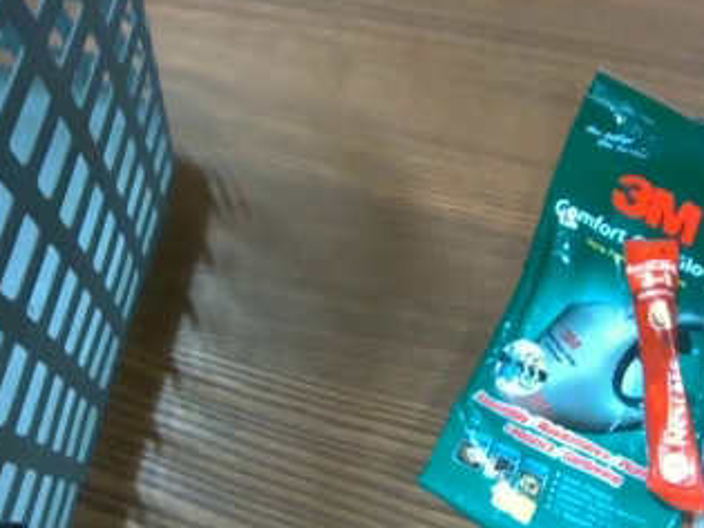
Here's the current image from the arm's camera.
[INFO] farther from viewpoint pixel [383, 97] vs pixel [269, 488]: pixel [383, 97]
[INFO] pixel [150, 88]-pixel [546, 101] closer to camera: pixel [150, 88]
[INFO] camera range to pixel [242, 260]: 17.2 inches
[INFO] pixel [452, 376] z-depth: 16.1 inches
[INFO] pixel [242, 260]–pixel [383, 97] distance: 5.7 inches
